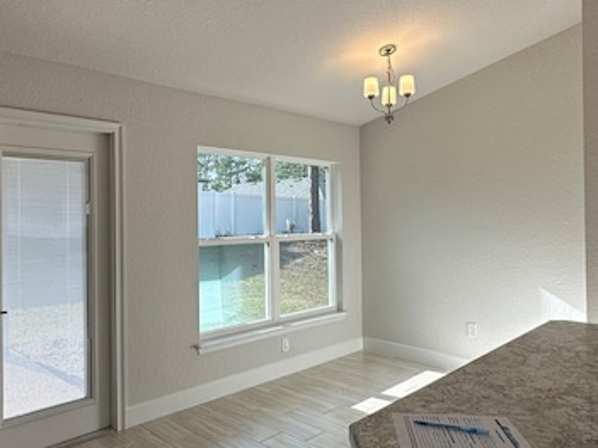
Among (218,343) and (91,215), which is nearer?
(91,215)

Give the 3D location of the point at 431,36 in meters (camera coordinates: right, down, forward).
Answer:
(0.94, -1.35, 3.34)

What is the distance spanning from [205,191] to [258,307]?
3.85 feet

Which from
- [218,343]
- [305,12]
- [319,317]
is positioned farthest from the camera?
[319,317]

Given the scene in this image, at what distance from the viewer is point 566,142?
3.72 meters

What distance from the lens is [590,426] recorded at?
1.01 m

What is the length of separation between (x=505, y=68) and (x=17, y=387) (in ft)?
14.2

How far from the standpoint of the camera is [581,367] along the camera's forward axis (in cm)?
138

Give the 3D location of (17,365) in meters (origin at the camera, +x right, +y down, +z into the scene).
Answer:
(-1.69, 0.84, 2.73)

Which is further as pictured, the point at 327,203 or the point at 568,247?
the point at 327,203

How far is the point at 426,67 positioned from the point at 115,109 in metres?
2.49

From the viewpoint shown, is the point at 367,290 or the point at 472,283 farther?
the point at 367,290

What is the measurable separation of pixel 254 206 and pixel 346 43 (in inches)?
63.8

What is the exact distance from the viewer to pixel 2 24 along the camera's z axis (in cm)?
235

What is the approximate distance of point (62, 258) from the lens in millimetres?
2924

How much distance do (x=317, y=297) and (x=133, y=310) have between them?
2.08 m

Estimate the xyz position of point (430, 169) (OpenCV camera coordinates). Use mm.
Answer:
(1234, -528, 4479)

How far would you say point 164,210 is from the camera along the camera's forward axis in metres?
3.34

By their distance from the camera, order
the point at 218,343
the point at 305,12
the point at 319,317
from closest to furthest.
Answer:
the point at 305,12 → the point at 218,343 → the point at 319,317

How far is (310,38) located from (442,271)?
2.52 metres

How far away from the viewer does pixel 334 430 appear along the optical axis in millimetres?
3160

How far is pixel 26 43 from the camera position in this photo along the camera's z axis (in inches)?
100

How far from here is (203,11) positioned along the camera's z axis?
255 cm
